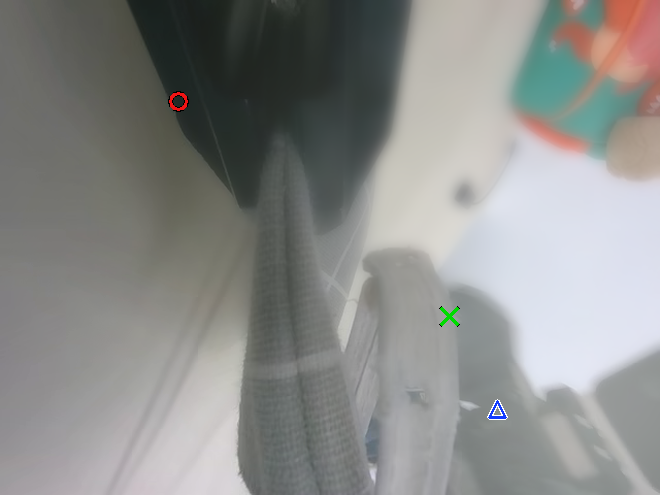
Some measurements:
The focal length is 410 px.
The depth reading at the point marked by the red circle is 5.9 cm.
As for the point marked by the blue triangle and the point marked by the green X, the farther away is the point marked by the blue triangle.
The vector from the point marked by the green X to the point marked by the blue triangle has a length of 7.4 cm.
